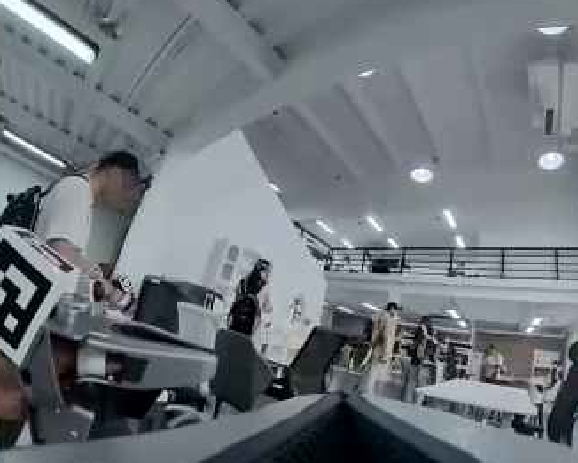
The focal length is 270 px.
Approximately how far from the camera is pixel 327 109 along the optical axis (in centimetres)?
551.6

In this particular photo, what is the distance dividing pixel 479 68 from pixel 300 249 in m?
4.40

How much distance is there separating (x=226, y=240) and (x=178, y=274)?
2.598 feet

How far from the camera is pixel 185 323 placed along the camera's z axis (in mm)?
1683

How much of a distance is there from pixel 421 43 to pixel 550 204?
5.88 metres

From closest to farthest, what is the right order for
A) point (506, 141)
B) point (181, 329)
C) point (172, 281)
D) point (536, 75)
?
point (181, 329)
point (172, 281)
point (536, 75)
point (506, 141)

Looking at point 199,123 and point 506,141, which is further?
point 506,141

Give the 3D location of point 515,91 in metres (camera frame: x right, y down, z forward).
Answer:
(3.665, -2.556, 3.354)

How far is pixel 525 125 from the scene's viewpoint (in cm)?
375.9

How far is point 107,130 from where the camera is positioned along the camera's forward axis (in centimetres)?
317.9

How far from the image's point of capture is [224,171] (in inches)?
147.22

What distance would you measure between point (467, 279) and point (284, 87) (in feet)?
16.99

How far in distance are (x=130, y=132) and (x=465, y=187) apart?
644.1 centimetres

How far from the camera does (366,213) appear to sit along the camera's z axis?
7075mm

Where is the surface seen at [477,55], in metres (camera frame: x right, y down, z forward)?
(2.772, -2.882, 3.214)

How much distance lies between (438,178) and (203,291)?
19.505ft

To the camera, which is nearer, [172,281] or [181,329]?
[181,329]

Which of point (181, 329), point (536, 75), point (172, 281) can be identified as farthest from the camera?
point (536, 75)

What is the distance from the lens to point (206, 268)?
11.491 ft

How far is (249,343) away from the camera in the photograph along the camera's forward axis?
1253 millimetres

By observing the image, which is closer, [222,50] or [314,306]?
[222,50]

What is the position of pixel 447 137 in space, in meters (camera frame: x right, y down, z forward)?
(3.272, -2.105, 4.977)

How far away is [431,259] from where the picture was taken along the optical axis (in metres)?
5.88
